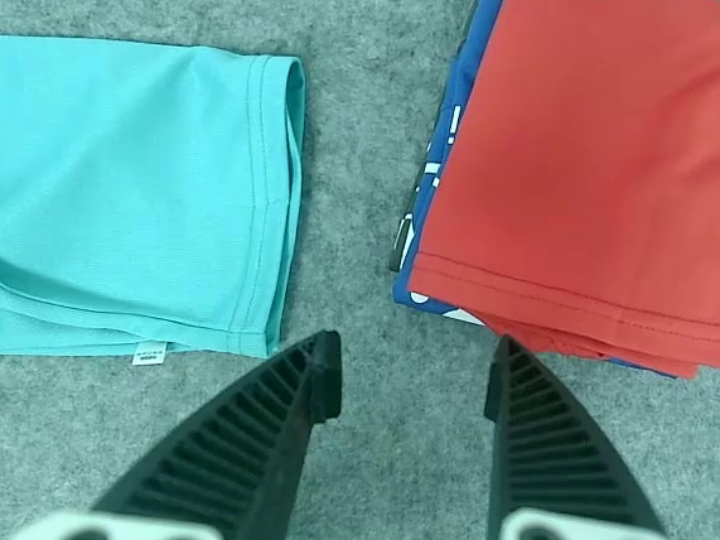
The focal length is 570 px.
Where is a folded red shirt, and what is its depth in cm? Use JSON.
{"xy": [607, 143], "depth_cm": 25.0}
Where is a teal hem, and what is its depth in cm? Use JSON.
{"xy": [272, 206], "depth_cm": 27.7}
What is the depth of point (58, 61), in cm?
27.1
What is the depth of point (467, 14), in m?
0.29
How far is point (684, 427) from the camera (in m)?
0.31
